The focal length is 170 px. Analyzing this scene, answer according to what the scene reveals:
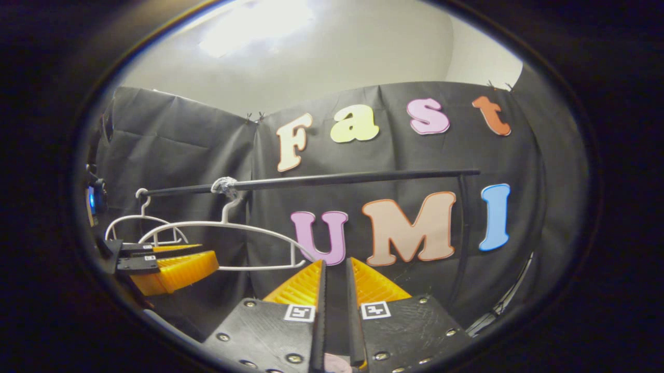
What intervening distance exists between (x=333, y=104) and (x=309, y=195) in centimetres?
56.7

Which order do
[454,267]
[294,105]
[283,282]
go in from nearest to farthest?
[454,267], [283,282], [294,105]

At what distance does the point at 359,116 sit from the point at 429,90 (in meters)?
0.431

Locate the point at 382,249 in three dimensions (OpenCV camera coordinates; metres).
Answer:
(0.184, 0.254, 0.571)

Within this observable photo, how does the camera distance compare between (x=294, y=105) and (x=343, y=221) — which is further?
(x=294, y=105)

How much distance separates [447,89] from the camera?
0.554m

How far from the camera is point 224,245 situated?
0.673 meters

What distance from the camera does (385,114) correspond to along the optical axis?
662mm

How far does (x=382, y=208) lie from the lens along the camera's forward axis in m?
0.573

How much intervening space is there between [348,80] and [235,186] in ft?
3.022

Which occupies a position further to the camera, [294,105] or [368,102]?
[294,105]

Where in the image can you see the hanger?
(225,223)

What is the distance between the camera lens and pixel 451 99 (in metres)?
0.547

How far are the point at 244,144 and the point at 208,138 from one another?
0.249m

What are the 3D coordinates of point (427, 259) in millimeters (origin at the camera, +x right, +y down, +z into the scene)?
(364, 302, 513)

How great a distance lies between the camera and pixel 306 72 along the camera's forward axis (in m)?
0.761

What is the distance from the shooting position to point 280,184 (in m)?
0.265

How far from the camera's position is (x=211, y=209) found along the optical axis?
0.651 meters
